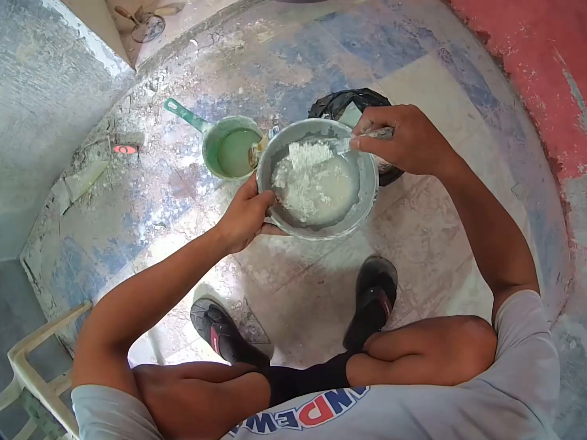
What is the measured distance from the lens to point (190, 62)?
1.876 feet

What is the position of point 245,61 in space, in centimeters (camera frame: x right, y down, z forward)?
(-13.9, -45.0, 57.8)

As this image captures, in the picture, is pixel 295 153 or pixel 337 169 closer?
pixel 295 153

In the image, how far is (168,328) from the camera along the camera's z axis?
0.61 meters

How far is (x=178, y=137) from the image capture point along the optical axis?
23.29 inches

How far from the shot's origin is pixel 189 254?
0.31 meters

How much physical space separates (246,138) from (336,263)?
375mm

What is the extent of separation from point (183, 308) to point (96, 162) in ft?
1.79

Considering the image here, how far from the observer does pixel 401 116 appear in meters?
0.26

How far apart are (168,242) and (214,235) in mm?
363

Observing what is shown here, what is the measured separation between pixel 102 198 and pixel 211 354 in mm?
584

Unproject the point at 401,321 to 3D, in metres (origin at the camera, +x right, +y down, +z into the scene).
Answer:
(0.314, 0.300, 0.619)

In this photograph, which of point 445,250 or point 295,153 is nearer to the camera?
point 295,153

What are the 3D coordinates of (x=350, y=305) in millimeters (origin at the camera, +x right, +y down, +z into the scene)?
(151, 229, 610)

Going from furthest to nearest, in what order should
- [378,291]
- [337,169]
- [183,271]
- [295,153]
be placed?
[378,291], [337,169], [295,153], [183,271]

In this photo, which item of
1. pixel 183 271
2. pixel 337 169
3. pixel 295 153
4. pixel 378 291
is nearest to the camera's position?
pixel 183 271

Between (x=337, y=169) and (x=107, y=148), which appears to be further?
(x=107, y=148)

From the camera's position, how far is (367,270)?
0.58 meters

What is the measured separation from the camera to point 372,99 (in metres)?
0.47

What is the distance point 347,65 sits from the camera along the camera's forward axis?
1.904 feet

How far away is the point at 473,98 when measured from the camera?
0.58 meters

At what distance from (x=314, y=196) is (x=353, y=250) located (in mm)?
229

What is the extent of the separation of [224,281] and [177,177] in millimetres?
305
